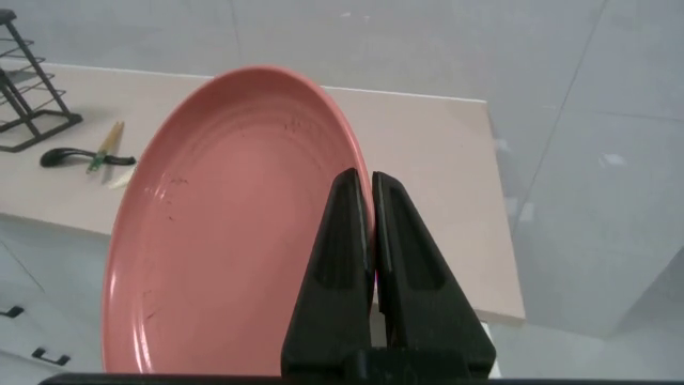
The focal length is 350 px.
Q1. i need the depth for point (199, 33)
No need to be exact.
A1. Estimated at 0.90 m.

Q2. Please determine whether point (296, 98) is closer to the camera than point (207, 141). (yes/no)
A2. yes

Q3. Find the distance between point (130, 232) and the camera. No need to be exact.
A3. I'd estimate 0.20 m.

Q4. Compare the depth of point (221, 305) and point (261, 30); which is closer to the camera?
A4. I'd say point (221, 305).

Q5. How far does point (410, 93) lie from the point of view of this shot? No need to be exact.
A5. The depth is 0.85 m.

